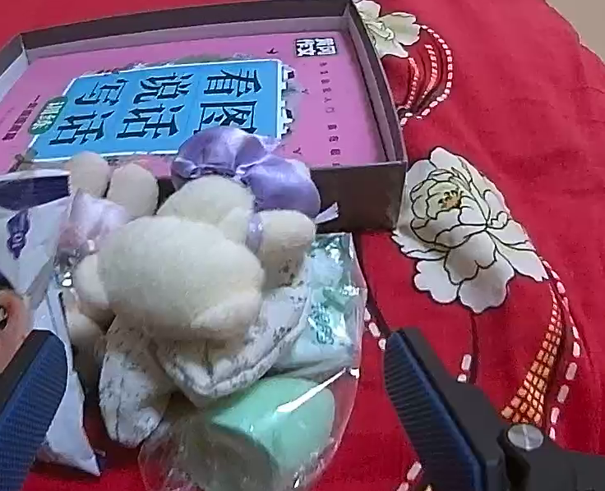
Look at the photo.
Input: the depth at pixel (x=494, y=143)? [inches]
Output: 11.9 in.
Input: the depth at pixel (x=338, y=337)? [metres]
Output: 0.194 m.
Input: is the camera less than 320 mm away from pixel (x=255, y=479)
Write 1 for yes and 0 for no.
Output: 1
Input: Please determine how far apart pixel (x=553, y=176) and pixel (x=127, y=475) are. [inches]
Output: 11.0 in.
